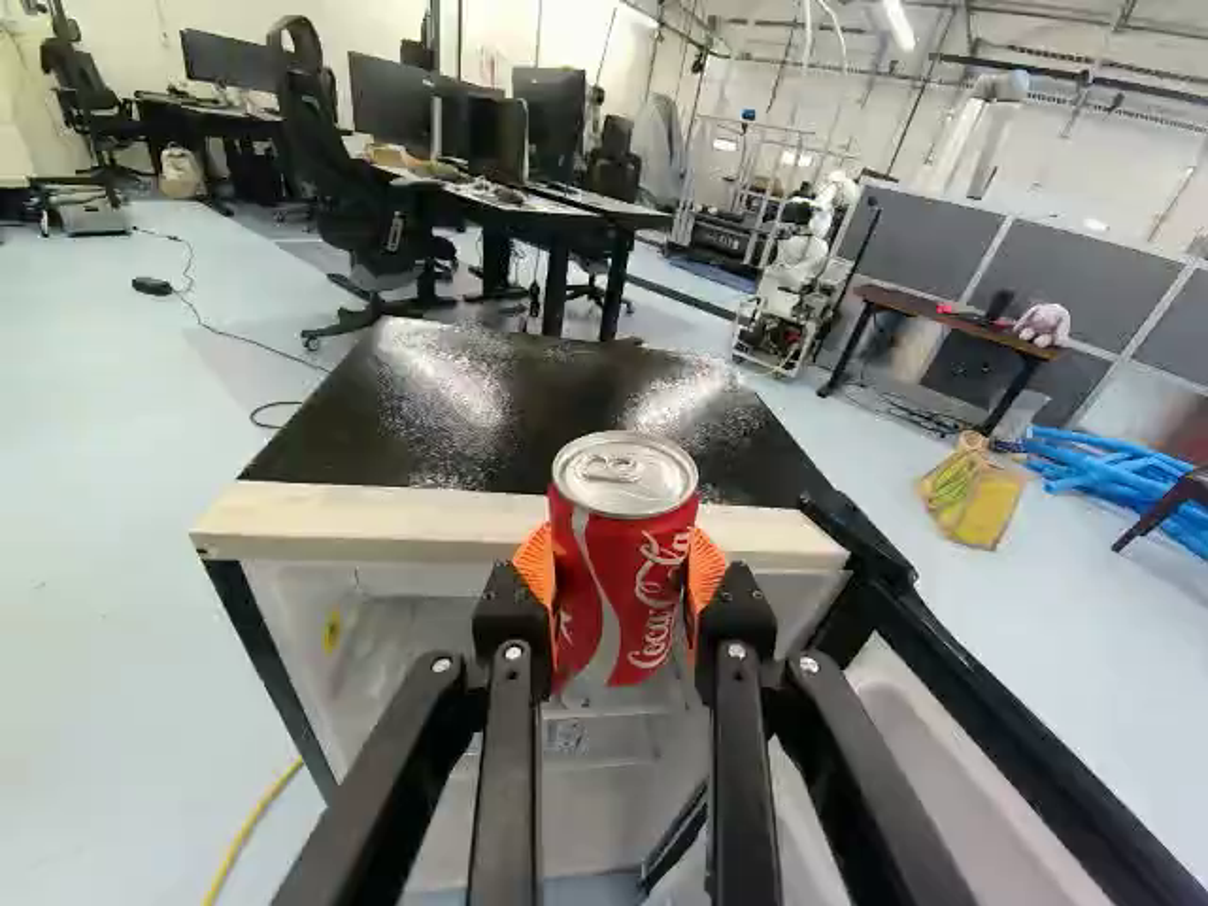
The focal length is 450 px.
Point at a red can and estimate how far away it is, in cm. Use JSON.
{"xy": [621, 569], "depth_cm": 17.9}
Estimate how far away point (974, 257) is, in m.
2.694
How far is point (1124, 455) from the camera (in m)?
2.453
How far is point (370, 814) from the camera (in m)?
0.088
